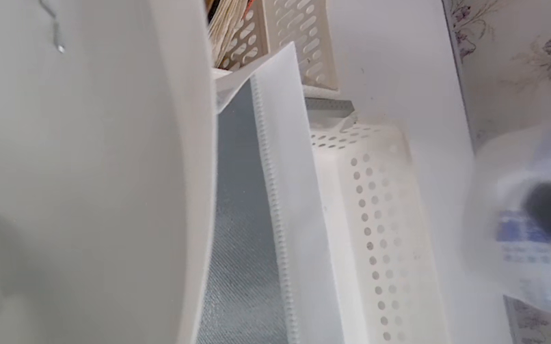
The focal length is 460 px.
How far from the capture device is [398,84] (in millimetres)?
713

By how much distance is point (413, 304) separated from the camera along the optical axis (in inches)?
20.20

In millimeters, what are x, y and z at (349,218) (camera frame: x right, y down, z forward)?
(75, 51, 565)

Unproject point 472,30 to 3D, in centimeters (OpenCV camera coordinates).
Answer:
(30.7, -22.0, 91.3)

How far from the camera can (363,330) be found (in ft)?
1.779

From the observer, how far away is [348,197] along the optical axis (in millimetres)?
569

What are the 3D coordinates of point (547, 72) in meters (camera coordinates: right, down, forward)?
(0.379, -0.136, 0.838)

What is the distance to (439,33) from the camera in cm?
81.5

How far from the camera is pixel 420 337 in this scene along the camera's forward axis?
0.506m

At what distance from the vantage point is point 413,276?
0.513 m

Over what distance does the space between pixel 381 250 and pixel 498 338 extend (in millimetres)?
271

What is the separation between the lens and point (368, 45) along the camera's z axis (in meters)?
0.692

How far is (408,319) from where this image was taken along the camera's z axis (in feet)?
1.688
